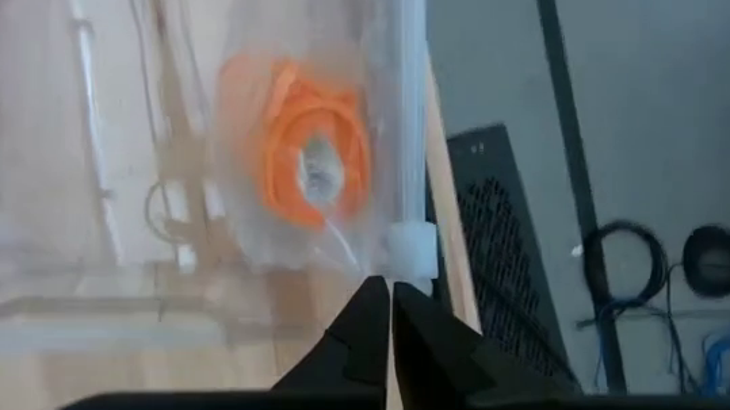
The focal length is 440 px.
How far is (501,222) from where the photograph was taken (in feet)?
3.89

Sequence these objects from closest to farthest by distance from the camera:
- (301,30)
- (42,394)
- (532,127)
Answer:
(42,394)
(301,30)
(532,127)

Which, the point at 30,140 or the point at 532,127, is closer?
the point at 30,140

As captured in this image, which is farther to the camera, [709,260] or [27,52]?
[709,260]

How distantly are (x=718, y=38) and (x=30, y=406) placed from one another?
6.943 feet

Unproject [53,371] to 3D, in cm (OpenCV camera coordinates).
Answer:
(-14.4, 7.7, 19.3)

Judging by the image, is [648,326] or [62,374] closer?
[62,374]

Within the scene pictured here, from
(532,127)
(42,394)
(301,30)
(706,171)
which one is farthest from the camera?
(706,171)

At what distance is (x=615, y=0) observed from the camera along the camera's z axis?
58.75 inches

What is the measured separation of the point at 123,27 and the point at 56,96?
0.05m

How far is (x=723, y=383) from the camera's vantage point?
1.50 meters

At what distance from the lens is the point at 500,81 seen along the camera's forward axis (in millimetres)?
1346

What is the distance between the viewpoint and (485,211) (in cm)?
117.3

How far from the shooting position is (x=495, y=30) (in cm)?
135.0

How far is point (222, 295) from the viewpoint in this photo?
21.8 cm

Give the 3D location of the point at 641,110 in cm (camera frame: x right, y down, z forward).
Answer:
(91.9, -31.5, 149.7)

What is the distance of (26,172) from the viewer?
19.6cm

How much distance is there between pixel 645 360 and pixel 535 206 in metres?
0.64

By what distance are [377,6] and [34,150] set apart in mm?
190

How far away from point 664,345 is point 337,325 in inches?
68.99

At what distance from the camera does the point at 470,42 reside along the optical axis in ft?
4.34

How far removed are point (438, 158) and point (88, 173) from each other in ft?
0.59

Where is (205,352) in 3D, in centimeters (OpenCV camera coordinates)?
(-8.0, 7.4, 21.4)
